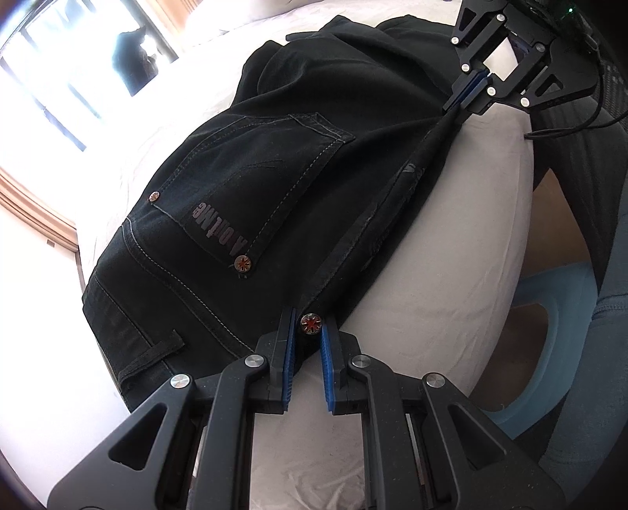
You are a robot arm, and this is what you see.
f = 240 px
- nearer of pixel 266,73 and pixel 354,203: Pixel 354,203
- nearer of pixel 271,221 and pixel 420,422: Pixel 420,422
- nearer of pixel 337,266 and pixel 142,160: Pixel 337,266
- sensor-to-pixel 329,352 distance: 7.9 centimetres
